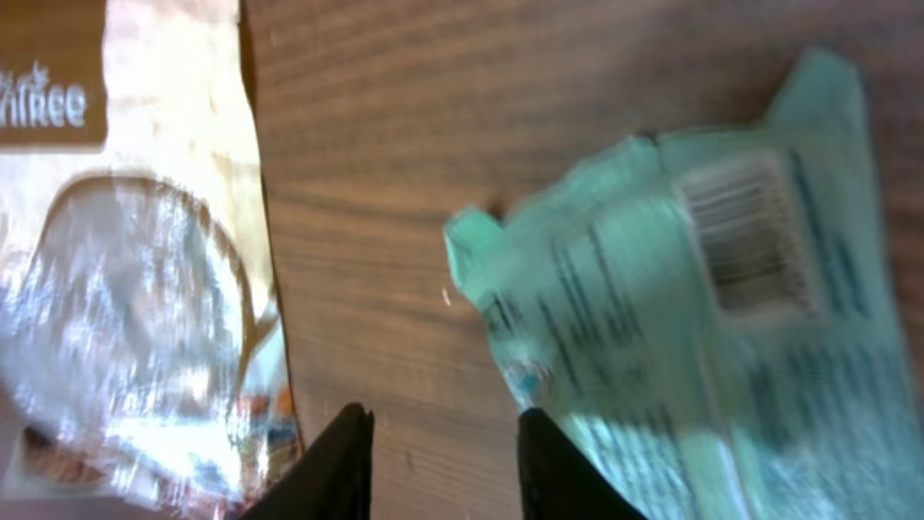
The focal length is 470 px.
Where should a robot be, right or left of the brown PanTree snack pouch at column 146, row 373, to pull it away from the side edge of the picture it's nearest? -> Right
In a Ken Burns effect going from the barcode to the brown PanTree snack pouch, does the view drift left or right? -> Left
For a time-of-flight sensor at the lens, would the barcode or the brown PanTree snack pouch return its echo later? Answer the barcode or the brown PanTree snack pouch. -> The brown PanTree snack pouch
